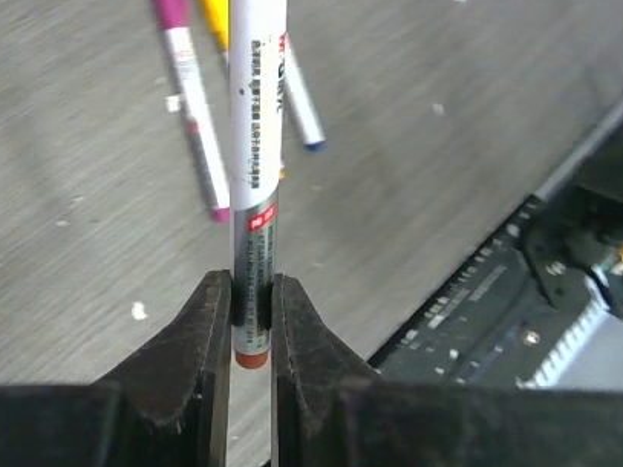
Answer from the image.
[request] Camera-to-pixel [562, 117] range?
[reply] About 48.0 cm.
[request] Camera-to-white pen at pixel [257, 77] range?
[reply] About 10.6 cm.
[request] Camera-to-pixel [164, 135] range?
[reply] About 29.6 cm.
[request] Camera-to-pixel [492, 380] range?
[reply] About 43.7 cm.
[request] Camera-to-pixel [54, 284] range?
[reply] About 26.8 cm.
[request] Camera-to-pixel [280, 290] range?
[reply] About 12.9 cm.
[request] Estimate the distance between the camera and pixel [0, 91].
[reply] About 25.1 cm.
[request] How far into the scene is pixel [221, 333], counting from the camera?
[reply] About 11.4 cm.
